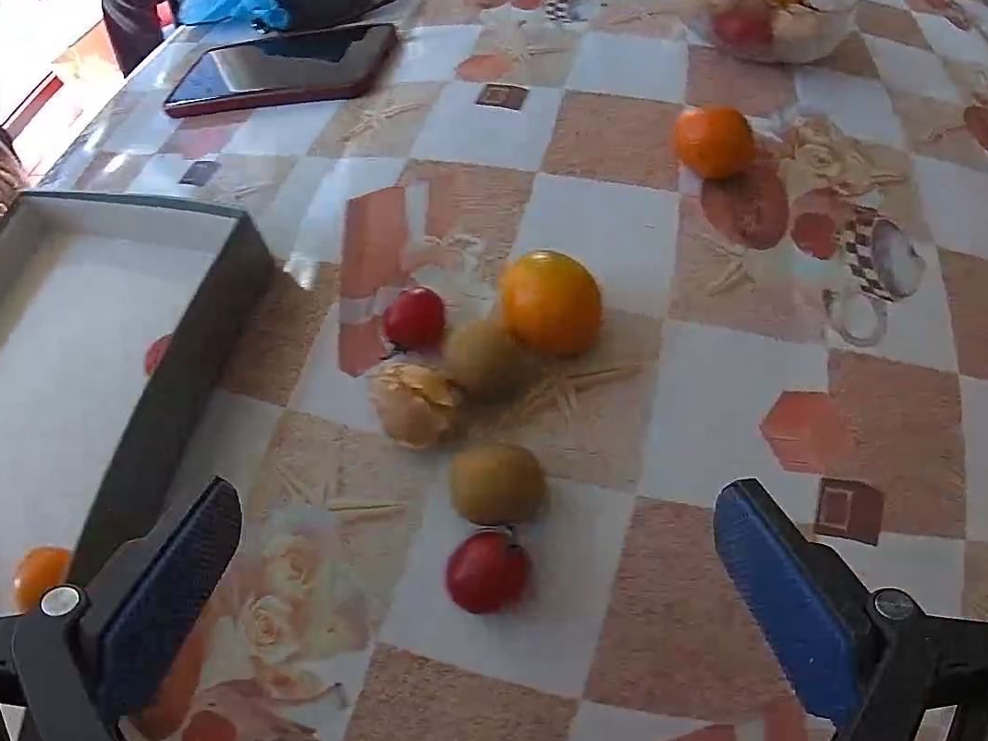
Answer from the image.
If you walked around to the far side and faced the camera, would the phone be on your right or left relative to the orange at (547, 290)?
right
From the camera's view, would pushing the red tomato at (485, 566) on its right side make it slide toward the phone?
yes
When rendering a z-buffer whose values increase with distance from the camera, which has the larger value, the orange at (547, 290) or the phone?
the phone
